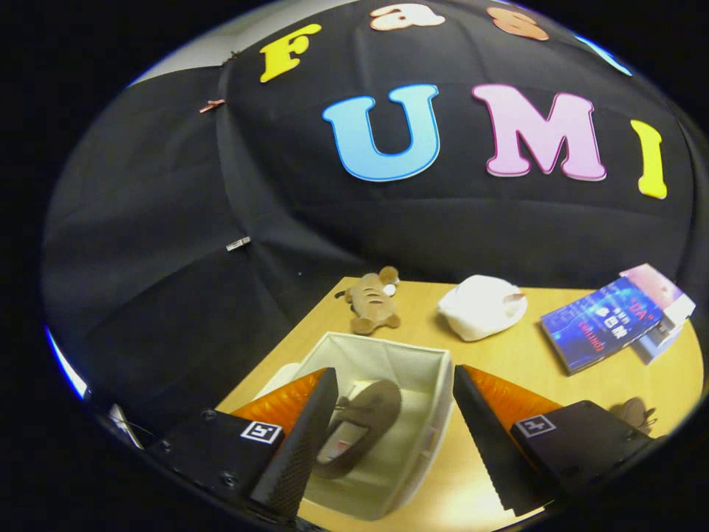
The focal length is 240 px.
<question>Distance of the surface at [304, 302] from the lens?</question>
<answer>I'd estimate 104.8 centimetres.</answer>
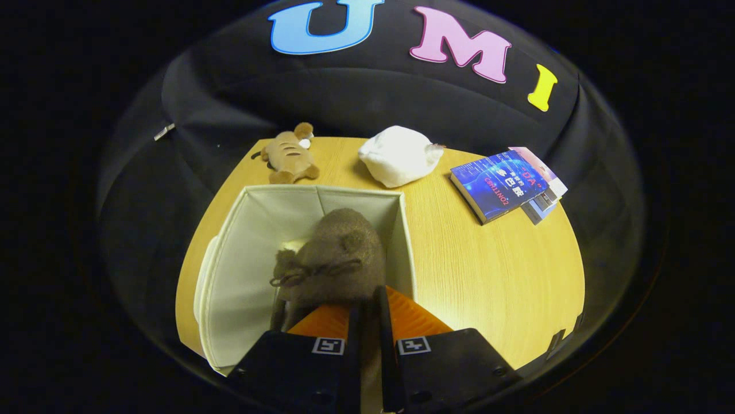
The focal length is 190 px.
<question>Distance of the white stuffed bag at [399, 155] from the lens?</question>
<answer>I'd estimate 35.0 centimetres.</answer>
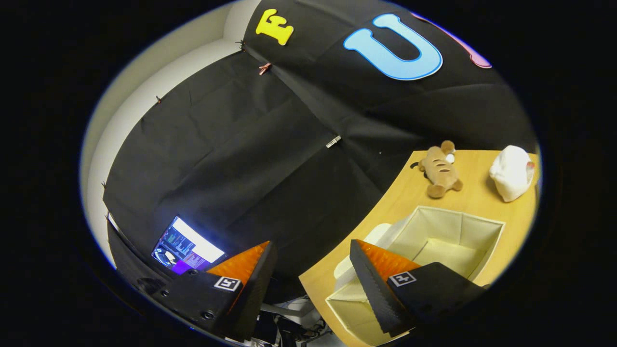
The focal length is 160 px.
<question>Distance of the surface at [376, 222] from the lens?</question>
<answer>I'd estimate 49.8 centimetres.</answer>
